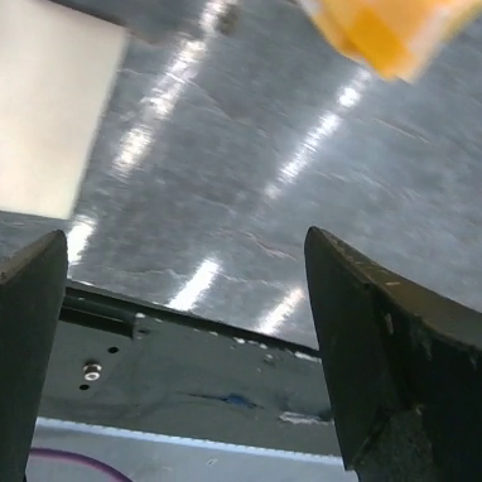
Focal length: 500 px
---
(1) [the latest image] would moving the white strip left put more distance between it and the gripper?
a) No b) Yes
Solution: b
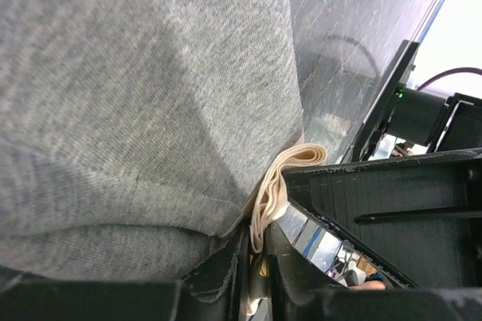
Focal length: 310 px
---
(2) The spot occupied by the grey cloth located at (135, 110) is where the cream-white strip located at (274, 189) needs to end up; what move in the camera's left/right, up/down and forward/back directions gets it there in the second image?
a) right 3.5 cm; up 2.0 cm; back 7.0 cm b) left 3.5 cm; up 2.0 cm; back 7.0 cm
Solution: b
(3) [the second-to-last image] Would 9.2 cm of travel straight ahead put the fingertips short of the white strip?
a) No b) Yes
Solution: a
